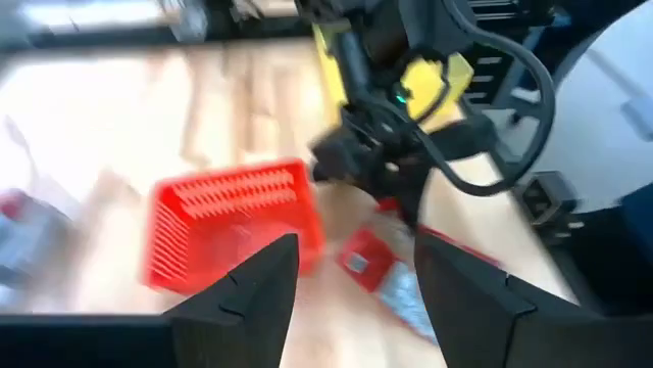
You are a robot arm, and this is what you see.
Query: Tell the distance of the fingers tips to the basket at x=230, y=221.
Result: Approximately 0.284 m.
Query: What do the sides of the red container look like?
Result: They are slatted, with rows of narrow openings.
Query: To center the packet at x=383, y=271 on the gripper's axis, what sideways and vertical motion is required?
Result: Right: 0.040 m, down: 0.126 m.
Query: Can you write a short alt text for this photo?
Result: A blurry wrist-camera view shows dark gripper fingers above a pale tabletop, with robotic equipment and a few colourful items beyond.
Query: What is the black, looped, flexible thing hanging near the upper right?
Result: A cable
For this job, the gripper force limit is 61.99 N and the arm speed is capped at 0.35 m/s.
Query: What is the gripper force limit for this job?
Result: The gripper force limit is 61.99 N.
